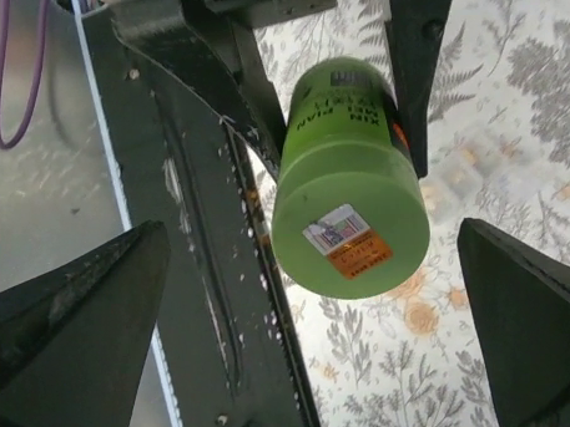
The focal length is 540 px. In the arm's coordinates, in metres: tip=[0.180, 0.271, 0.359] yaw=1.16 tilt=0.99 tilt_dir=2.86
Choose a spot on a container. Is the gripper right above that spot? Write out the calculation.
Container: pixel (348, 225)
Spot straight below the gripper: (323, 225)
Offset right in the picture ≈ 0.007 m
Offset up in the picture ≈ 0.000 m
Picture right, in the arm's axes = (cos(yaw), sin(yaw)) = (cos(1.16), sin(1.16)) = (0.399, 0.917)
Picture up, in the arm's axes = (-sin(yaw), cos(yaw)) = (-0.917, 0.399)
Move = offset right · picture right + offset up · picture up = 0.007 · (0.399, 0.917) + 0.000 · (-0.917, 0.399) = (0.003, 0.006) m
Target = tip + move = (0.180, 0.271) + (0.003, 0.006) = (0.183, 0.277) m
Distance to move = √(0.003² + 0.006²) = 0.007 m
Lined up (within 0.02 m)? 0.007 < 0.02, so yes
